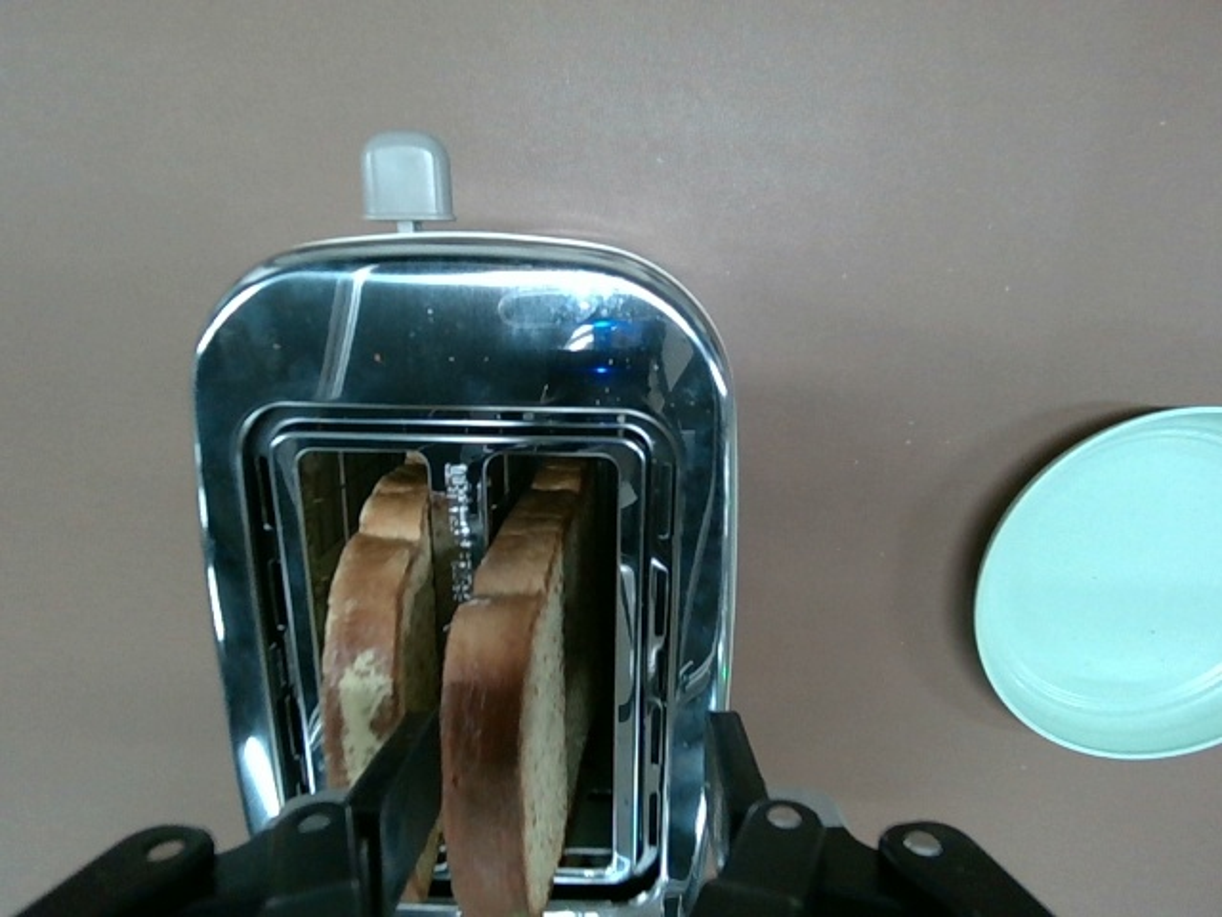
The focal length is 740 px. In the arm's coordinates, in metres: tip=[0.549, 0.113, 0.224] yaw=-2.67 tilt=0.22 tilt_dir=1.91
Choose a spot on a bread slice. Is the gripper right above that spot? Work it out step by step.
Bread slice: at (516, 677)
Where the gripper would land: (587, 617)
Error right in the picture ~ -0.012 m
Error up in the picture ~ 0.012 m (measured parallel to the ground, though from here the point appears below the landing spot)
Picture right, in the arm's axes = (cos(yaw), sin(yaw)) = (cos(-2.67), sin(-2.67)) = (-0.891, -0.454)
Picture up, in the arm's axes = (-sin(yaw), cos(yaw)) = (0.454, -0.891)
Move = error right * picture right + error up * picture up = -0.012 * (-0.891, -0.454) + 0.012 * (0.454, -0.891) = (0.016, -0.005) m
New position = tip + move = (0.549, 0.113) + (0.016, -0.005) = (0.565, 0.108) m
Distance to move = sqrt(0.016**2 + (-0.005)**2) = 0.017 m
Lined up (within 0.02 m)? 0.017 < 0.02, so yes
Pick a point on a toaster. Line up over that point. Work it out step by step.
Toaster: at (482, 354)
Where the gripper would land: (587, 617)
Error right in the picture ~ -0.024 m
Error up in the picture ~ 0.079 m
Picture right, in the arm's axes = (cos(yaw), sin(yaw)) = (cos(-2.67), sin(-2.67)) = (-0.891, -0.454)
Picture up, in the arm's axes = (-sin(yaw), cos(yaw)) = (0.454, -0.891)
Move = error right * picture right + error up * picture up = -0.024 * (-0.891, -0.454) + 0.079 * (0.454, -0.891) = (0.057, -0.059) m
New position = tip + move = (0.549, 0.113) + (0.057, -0.059) = (0.606, 0.054) m
Distance to move = sqrt(0.057**2 + (-0.059)**2) = 0.082 m
Lined up before the move (within 0.02 m)? 0.082 >= 0.02, so no
